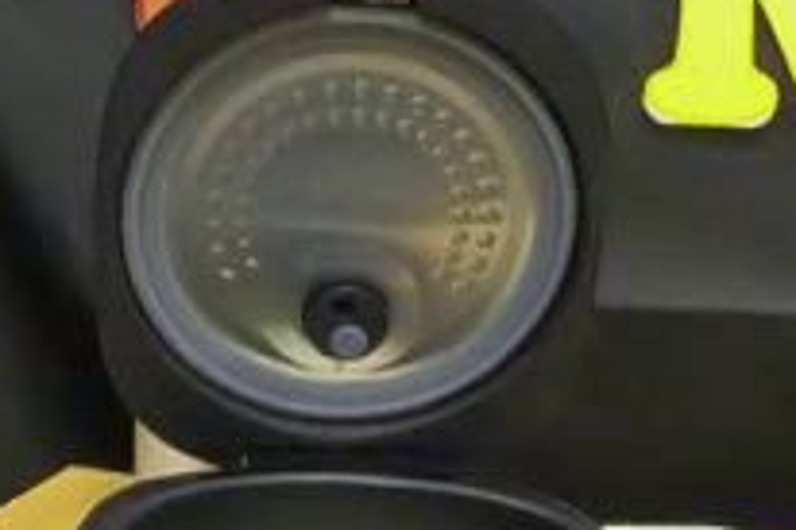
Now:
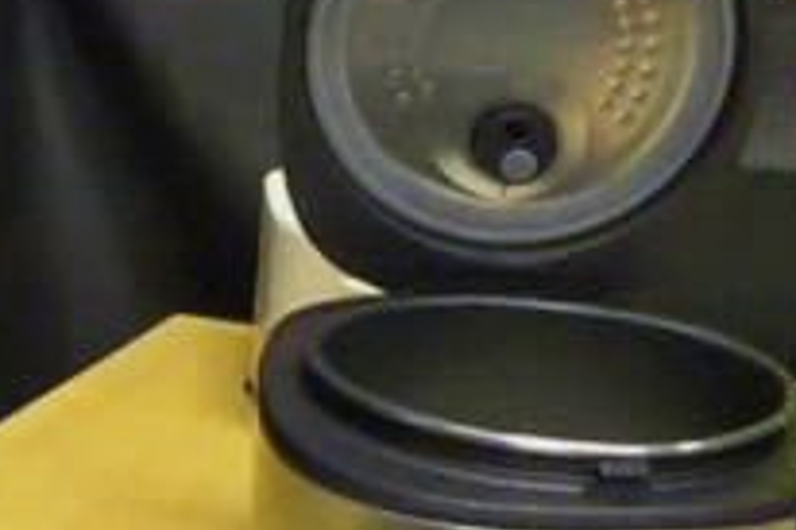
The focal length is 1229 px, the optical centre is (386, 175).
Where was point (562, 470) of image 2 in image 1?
out of view
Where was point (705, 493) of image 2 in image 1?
out of view
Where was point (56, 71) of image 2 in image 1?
out of view
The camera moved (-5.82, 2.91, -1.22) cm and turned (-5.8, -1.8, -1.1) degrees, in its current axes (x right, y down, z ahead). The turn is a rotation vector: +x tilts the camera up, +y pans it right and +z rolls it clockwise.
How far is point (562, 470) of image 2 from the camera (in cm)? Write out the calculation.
Match in image 1: out of view, so can't triangulate
Depth ~ 36.3 cm
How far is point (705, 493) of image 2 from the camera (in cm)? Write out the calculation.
Match in image 1: out of view, so can't triangulate
Depth ~ 35.8 cm
